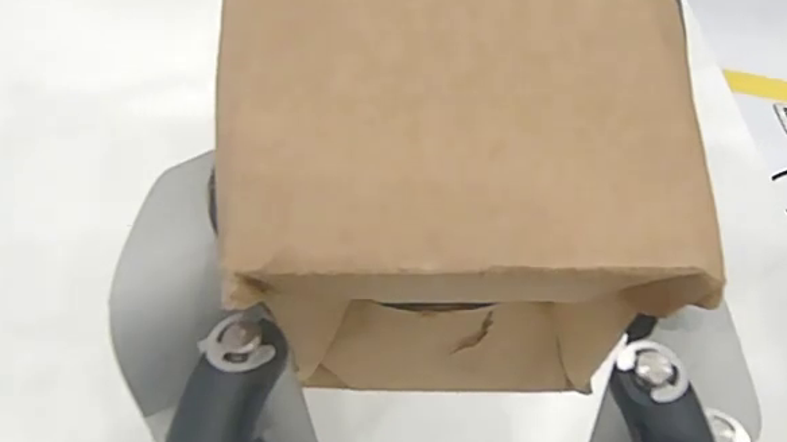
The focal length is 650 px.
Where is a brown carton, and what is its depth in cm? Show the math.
Position in the image: (461, 150)
Opposite edges: (217, 103), (691, 103)
Size in the image = 691 − 217 = 474 px
Actual size ≈ 7.3 cm
Distance from the camera = focal length × actual size ÷ size in the image = 650 × 7.3 ÷ 474 = 10.0 cm
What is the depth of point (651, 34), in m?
0.108
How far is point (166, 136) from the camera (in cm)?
32.7
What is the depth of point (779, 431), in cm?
28.1
